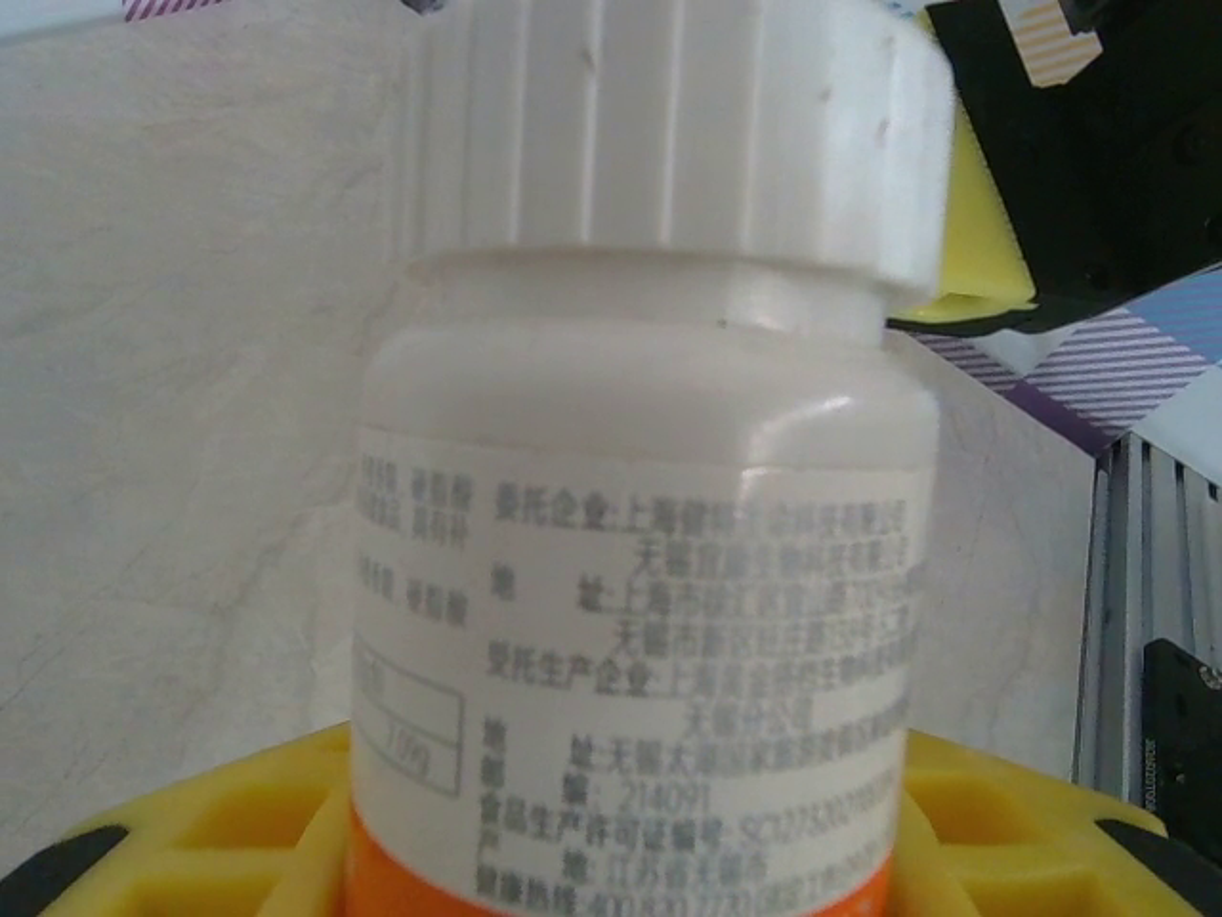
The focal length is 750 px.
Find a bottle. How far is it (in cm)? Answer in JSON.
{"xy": [652, 444], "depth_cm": 4.9}
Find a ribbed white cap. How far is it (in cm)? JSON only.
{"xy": [778, 132], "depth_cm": 5.1}
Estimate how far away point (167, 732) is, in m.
0.25
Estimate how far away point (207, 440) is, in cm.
32.4
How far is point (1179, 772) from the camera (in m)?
0.38
